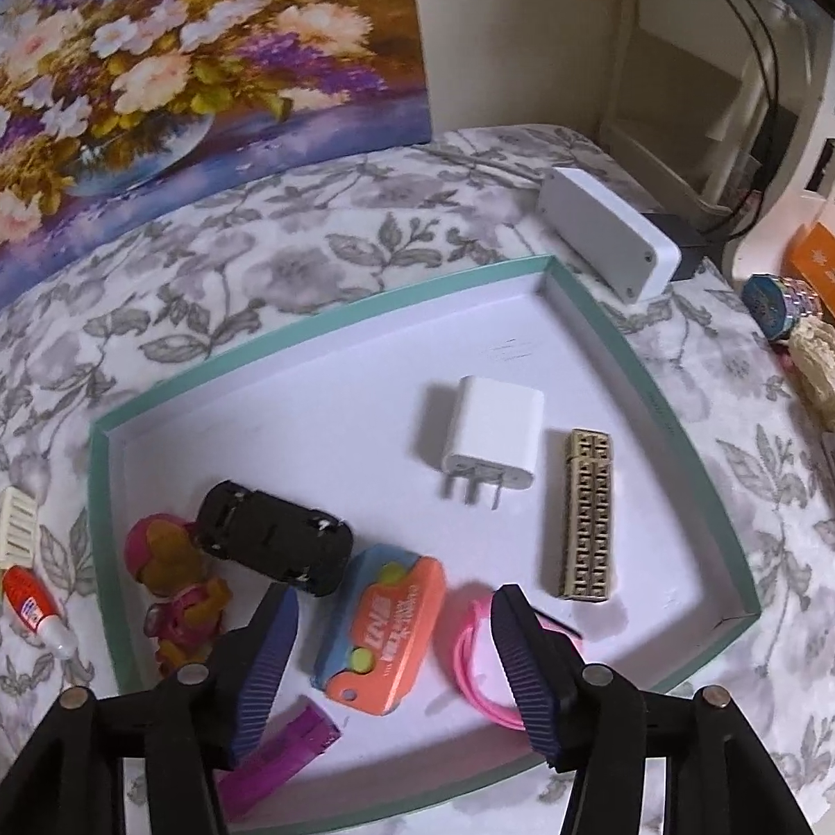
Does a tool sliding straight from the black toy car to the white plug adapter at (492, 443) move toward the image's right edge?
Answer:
Yes.
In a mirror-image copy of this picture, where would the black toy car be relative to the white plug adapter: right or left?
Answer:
Right.
